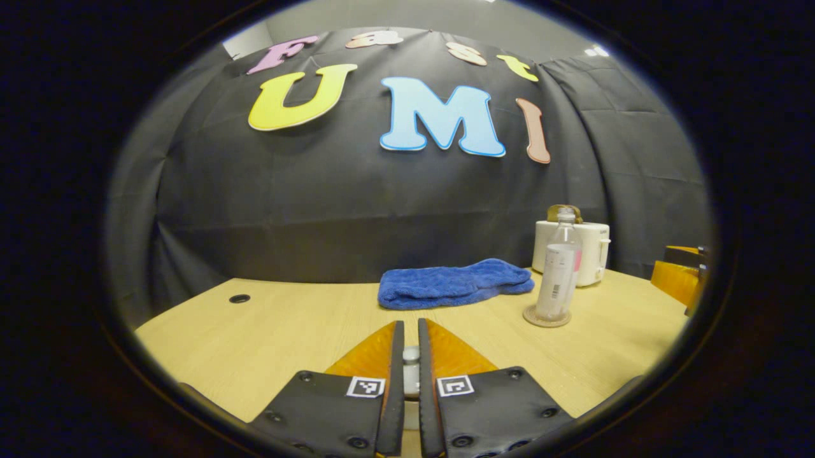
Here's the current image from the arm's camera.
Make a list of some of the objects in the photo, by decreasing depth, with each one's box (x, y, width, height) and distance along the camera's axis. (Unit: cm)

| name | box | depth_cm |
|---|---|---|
| brown letter I | [516, 98, 35, 65] | 54.8 |
| blue letter M | [380, 77, 125, 80] | 46.7 |
| blue towel | [378, 258, 156, 52] | 40.2 |
| clear plastic bottle | [535, 208, 47, 114] | 23.0 |

